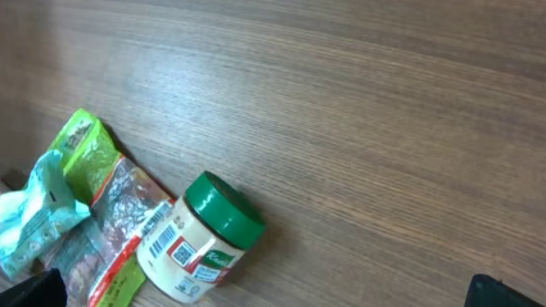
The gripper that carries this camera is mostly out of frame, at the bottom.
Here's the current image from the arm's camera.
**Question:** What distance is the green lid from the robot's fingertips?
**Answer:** roughly 0.204 m

